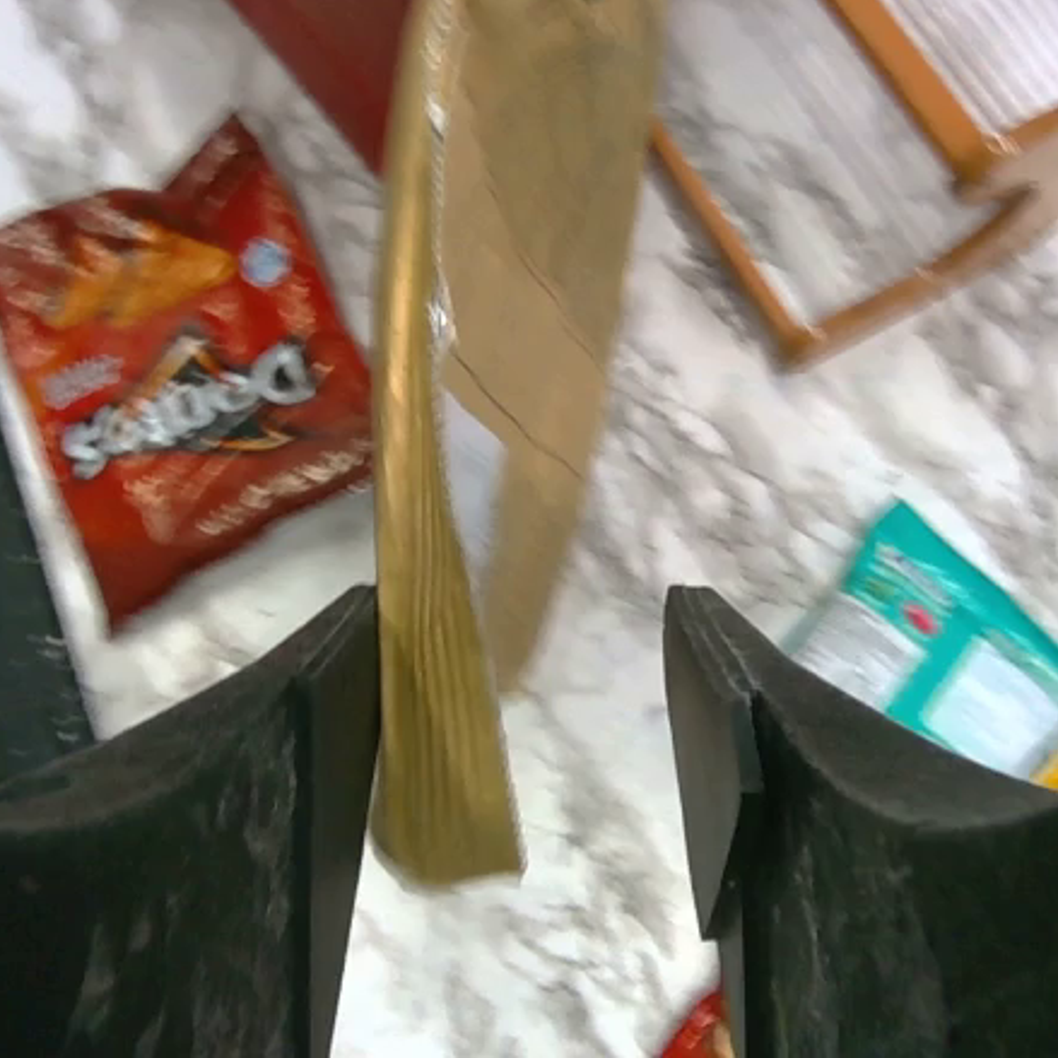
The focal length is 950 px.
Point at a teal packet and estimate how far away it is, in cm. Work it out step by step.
Location: (917, 635)
Edge pixels: (843, 575), (1049, 760)
Size in pixels = √((1049 − 843)² + (760 − 575)²) = 277 px
Actual size ≈ 12.8 cm
Distance = focal length × actual size / size in pixels = 950 × 12.8 / 277 = 43.9 cm
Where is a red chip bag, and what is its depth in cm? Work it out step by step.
Location: (184, 353)
Edge pixels: (41, 431), (331, 300)
Size in pixels = √((331 − 41)² + (431 − 300)²) = 318 px
Actual size ≈ 15.5 cm
Distance = focal length × actual size / size in pixels = 950 × 15.5 / 318 = 46.3 cm
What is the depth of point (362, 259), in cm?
52.2
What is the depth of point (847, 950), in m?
0.062
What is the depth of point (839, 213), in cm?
55.0
